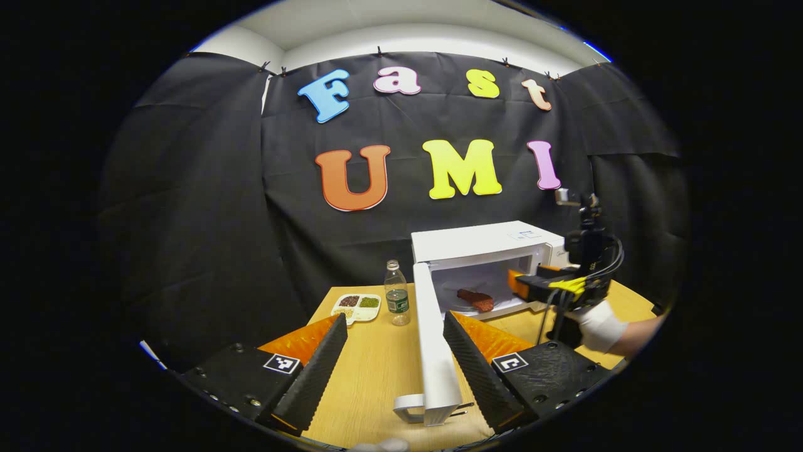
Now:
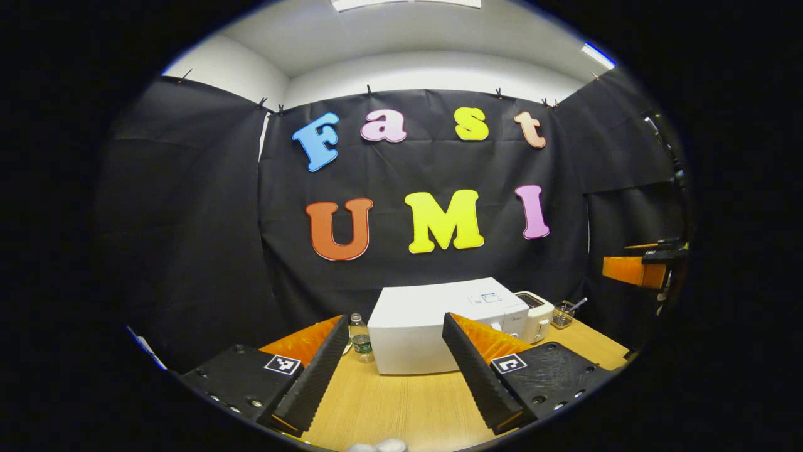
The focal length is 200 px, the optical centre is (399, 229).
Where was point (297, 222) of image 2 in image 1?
[306, 174]
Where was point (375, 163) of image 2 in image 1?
[390, 112]
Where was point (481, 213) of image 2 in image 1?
[497, 162]
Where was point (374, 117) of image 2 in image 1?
[386, 73]
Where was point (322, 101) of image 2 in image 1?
[329, 60]
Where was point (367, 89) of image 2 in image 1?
[378, 50]
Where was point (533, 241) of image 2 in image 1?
[547, 191]
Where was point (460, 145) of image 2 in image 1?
[474, 101]
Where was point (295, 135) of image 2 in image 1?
[301, 91]
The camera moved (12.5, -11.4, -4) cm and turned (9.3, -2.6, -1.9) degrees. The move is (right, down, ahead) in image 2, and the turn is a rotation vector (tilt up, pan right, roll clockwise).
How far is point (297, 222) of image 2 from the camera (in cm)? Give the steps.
In image 1: (306, 174)
Lens distortion: too large to triangulate
Depth by eye ~ 85.0 cm
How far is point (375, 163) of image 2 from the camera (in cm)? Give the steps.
In image 1: (390, 112)
Lens distortion: too large to triangulate
Depth by eye ~ 89.0 cm
